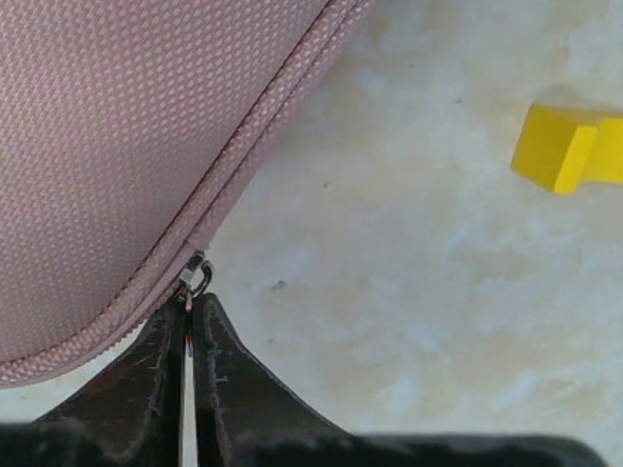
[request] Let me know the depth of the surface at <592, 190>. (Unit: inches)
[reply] 10.4 in.
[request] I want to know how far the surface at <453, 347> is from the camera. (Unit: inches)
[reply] 11.1 in.
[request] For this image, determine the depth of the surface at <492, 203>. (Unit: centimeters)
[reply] 25.3 cm.
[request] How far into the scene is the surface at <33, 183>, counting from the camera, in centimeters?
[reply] 10.1 cm.
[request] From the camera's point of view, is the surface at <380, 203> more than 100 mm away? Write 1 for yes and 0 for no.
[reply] 1
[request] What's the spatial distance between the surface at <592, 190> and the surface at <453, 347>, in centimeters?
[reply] 8.5 cm.
